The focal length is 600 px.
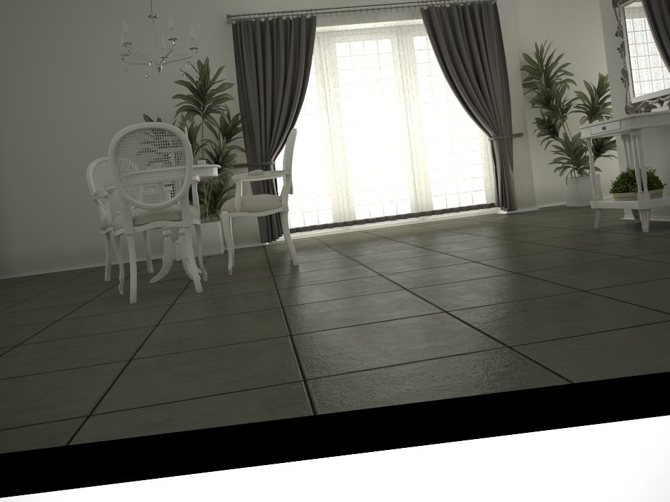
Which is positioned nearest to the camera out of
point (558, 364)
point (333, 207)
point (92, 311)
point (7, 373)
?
point (558, 364)

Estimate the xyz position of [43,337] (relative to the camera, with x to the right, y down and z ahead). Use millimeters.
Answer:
(-1378, 405, 2922)

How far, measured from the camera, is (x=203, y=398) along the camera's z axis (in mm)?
1707

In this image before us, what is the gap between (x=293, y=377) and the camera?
5.92 feet

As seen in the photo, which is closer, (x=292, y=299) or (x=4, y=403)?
(x=4, y=403)

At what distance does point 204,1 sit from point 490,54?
136 inches

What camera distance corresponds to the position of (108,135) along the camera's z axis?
6779 mm

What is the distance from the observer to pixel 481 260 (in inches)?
146

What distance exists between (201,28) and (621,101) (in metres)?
4.57

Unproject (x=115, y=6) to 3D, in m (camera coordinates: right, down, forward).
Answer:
(-2.50, -2.78, 6.67)

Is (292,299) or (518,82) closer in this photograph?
(292,299)

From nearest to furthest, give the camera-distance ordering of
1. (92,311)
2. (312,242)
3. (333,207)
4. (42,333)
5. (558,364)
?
(558,364)
(42,333)
(92,311)
(312,242)
(333,207)

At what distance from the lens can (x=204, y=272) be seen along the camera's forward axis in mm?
4284

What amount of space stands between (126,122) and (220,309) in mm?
4468

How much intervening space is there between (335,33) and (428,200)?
2288mm

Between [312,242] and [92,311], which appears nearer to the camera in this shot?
[92,311]

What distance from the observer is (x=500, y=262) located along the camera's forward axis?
352 cm

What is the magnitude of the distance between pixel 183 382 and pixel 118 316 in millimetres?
1528

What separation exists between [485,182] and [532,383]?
609 centimetres

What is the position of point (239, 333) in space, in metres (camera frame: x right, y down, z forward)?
(-0.39, 0.33, 2.49)

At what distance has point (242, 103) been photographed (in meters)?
6.79

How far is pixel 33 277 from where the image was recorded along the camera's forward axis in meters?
6.49

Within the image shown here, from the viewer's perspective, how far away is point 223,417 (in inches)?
60.8
